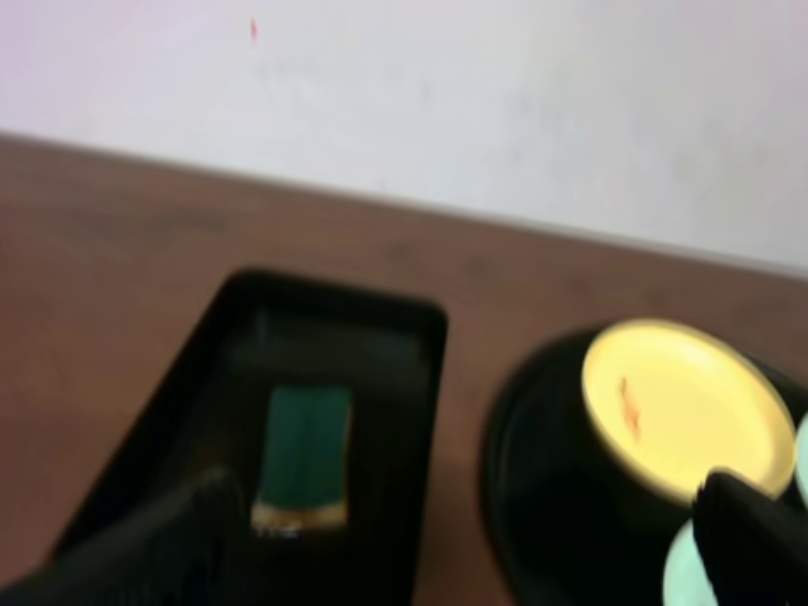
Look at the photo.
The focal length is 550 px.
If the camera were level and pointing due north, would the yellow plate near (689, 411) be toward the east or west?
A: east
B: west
A
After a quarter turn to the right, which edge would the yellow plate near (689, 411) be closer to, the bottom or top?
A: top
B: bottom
B
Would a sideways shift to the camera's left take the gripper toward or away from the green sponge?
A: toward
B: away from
A
